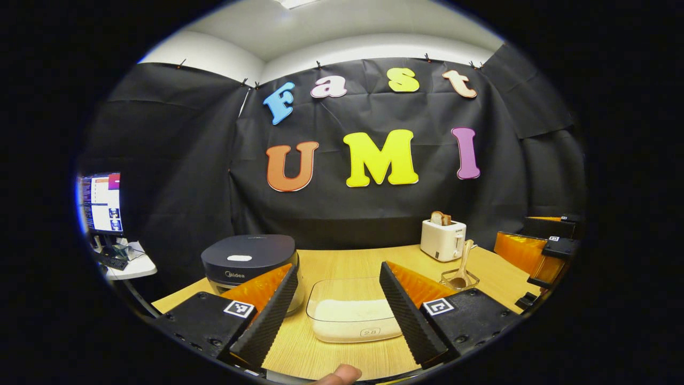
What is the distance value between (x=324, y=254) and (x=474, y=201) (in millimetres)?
788

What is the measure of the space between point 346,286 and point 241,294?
1.481ft

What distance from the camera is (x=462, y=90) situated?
0.577 meters

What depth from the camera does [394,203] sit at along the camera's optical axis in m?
0.751

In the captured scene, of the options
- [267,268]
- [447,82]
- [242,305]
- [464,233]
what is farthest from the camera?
[447,82]

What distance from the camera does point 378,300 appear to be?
349 mm

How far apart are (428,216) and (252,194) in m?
0.937

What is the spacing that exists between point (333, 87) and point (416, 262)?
1.101m

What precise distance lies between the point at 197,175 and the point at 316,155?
2.375 feet

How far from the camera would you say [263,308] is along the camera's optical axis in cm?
6.8

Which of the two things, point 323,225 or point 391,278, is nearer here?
point 391,278

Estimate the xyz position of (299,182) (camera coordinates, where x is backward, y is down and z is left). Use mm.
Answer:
(-849, -68, 213)

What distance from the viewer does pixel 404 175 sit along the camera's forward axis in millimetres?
726

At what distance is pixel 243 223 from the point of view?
92.2 cm

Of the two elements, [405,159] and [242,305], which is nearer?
[242,305]

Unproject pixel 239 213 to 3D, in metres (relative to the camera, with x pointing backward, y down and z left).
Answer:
(-0.907, 0.135, 0.630)

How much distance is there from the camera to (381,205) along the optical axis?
2.511 ft

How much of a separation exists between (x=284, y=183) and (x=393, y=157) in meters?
0.575

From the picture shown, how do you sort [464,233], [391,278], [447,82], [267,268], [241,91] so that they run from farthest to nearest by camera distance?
[241,91], [447,82], [464,233], [267,268], [391,278]

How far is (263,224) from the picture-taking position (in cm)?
89.2

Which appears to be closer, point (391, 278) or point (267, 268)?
point (391, 278)

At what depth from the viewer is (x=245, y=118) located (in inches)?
37.34

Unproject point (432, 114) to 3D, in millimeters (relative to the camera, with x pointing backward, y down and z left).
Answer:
(-658, -445, -451)
